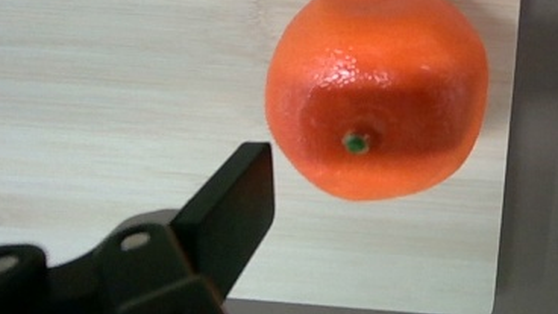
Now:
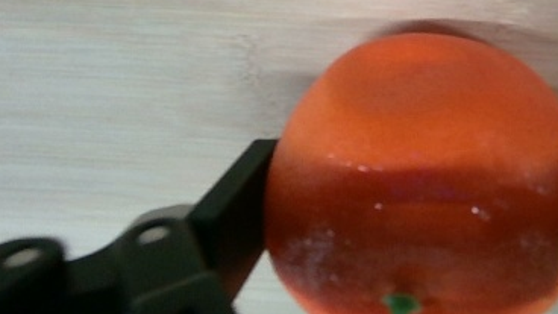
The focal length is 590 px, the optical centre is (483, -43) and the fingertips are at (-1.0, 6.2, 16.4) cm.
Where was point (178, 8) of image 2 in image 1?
out of view
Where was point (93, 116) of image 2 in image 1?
[135, 45]
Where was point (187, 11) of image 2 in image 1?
out of view
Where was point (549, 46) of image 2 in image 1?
out of view
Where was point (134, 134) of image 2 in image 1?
[165, 61]
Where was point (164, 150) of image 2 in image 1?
[187, 75]
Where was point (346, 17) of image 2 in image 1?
out of view
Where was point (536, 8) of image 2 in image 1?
out of view
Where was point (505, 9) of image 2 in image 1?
out of view
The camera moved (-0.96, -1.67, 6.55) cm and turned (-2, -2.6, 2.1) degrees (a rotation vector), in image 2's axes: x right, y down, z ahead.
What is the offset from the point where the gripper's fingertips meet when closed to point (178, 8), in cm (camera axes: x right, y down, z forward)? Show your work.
Same point in image 1: out of view, so can't triangulate
Depth ≈ 16.3 cm
Right of the camera = (x - centre x) × depth / focal length = (178 - 483) × 16.3 / 590 = -8.4 cm
Down from the camera = (y - centre y) × depth / focal length = (8 - (-43)) × 16.3 / 590 = 1.4 cm
Offset = (right, down, depth) - fingertips = (-8.4, 1.4, 16.3) - (-1.0, 6.2, 16.4) = (-7.4, -4.8, -0.1) cm
Between the fingers? no
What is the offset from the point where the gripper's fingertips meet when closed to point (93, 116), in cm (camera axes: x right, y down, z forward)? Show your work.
Same point in image 1: (135, 45)
Lens distortion: small
Corrected for the turn = (135, 45) rotated by (2, 2.6, -2.1) degrees = (175, 34)
Disparity in x = 175 - 93 = 82 px
Pixels from centre = 175 - 483 = -308 px
Depth = (focal length × move right - pixels from centre × move ahead) / disparity = (590 × (-0.96) - (-308) × 6.55) / 82 = (-566.4 - (-2017.4)) / 82 = 1451 / 82 = 17.7 cm
Right of the camera ≈ -11.9 cm
Down from the camera ≈ 4.8 cm
Offset = (right, down, depth) - fingertips = (-11.9, 4.8, 17.7) - (-1.0, 6.2, 16.4) = (-10.9, -1.4, 1.3) cm
Between the fingers? no
